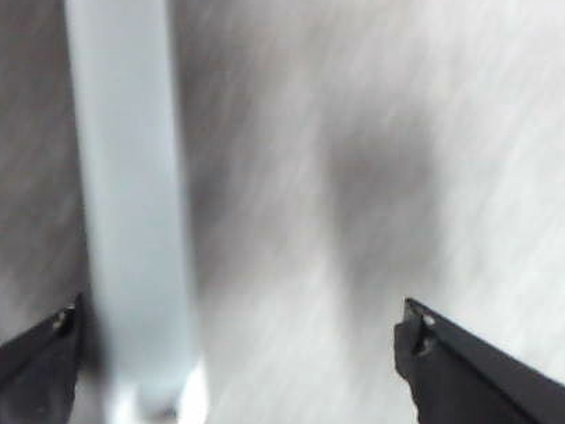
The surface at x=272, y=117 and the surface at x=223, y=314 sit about 2 inches from each other.
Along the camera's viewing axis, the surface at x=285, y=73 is 6 inches out.
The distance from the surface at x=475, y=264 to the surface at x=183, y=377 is 3 inches.
